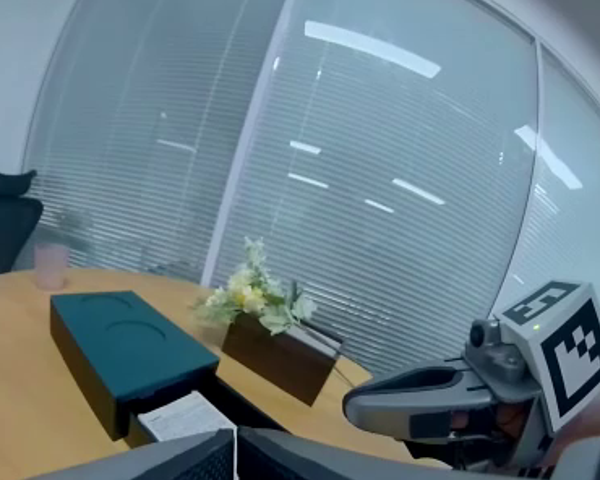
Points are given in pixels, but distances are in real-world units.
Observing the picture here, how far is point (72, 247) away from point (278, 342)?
1017mm

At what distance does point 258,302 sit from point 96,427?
0.305 m

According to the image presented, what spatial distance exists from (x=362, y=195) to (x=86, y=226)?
1055 mm

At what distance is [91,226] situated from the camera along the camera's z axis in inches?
30.63

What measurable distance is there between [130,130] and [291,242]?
0.740m

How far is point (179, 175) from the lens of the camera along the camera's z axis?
0.811 metres

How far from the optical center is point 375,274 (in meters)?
0.854

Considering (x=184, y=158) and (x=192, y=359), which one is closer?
(x=192, y=359)

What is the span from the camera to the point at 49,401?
5.20 inches

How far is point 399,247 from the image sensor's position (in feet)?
2.828

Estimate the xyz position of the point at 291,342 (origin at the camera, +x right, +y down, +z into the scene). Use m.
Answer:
(-0.009, 0.165, 0.379)

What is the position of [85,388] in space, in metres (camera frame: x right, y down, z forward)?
(-0.230, 0.155, 0.164)

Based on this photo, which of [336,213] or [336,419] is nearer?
[336,419]

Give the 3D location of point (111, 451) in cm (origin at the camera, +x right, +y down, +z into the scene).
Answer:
(-16.7, 19.5, 12.5)

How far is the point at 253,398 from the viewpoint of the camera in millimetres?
318

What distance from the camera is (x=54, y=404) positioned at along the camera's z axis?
13.3 centimetres

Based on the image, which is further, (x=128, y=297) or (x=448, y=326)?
(x=448, y=326)

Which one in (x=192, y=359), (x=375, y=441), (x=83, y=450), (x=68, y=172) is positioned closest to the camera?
(x=83, y=450)

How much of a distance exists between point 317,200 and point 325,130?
0.235m

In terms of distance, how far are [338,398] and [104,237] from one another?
0.985 metres

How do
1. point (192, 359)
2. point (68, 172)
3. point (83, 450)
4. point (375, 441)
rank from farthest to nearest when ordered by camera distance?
point (68, 172) → point (375, 441) → point (192, 359) → point (83, 450)

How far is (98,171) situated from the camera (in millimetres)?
780

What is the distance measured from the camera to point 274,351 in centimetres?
38.3
